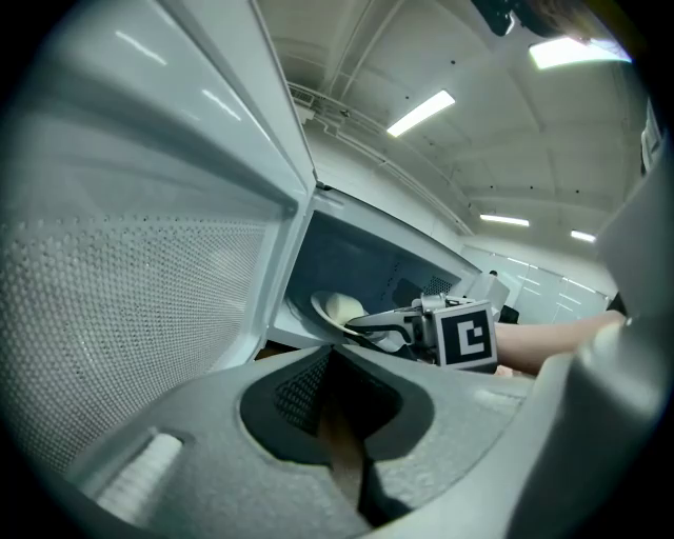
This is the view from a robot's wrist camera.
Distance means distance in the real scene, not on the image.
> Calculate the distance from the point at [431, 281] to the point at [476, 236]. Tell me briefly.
roughly 564.3 centimeters
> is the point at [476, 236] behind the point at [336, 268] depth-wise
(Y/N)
Y
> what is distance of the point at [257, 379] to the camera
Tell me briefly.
Maybe 6.2 centimeters.
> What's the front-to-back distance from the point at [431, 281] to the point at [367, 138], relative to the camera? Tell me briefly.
Close to 229.9 centimeters.
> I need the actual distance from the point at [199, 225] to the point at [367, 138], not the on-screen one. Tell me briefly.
approx 369.6 centimeters
